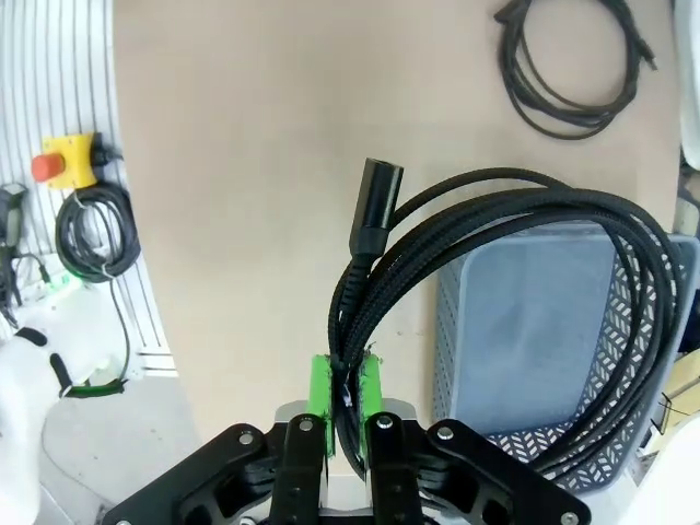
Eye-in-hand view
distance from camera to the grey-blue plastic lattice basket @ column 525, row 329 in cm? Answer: Measured from the camera, the grey-blue plastic lattice basket @ column 525, row 329 is 39.4 cm away.
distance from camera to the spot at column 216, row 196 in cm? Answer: Measured from the camera, the spot at column 216, row 196 is 35.4 cm away.
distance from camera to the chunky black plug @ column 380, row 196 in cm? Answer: Measured from the camera, the chunky black plug @ column 380, row 196 is 12.1 cm away.
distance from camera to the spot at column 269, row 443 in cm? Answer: Measured from the camera, the spot at column 269, row 443 is 9.9 cm away.
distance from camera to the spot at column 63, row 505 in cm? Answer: Measured from the camera, the spot at column 63, row 505 is 209.0 cm away.
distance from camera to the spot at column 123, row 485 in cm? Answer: Measured from the camera, the spot at column 123, row 485 is 186.3 cm away.
